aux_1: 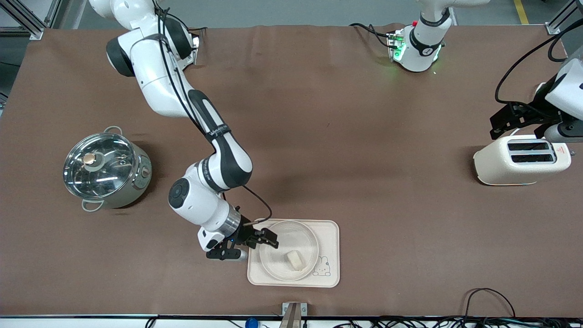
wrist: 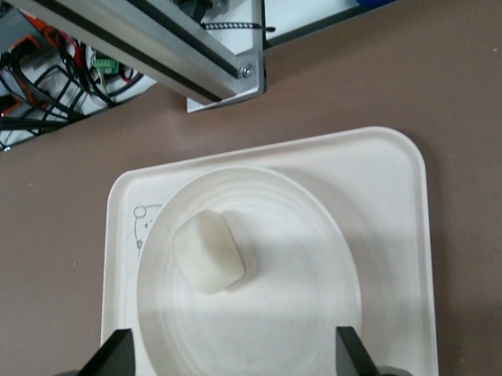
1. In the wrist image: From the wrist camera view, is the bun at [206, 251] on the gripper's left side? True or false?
True.
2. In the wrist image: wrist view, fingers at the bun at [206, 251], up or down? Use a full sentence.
In my own camera frame, to point at the bun at [206, 251] I have to go up.
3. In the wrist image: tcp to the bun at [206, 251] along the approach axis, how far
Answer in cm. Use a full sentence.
Projected onto the approach axis, the distance from the fingertips to the bun at [206, 251] comes to 9.8 cm.
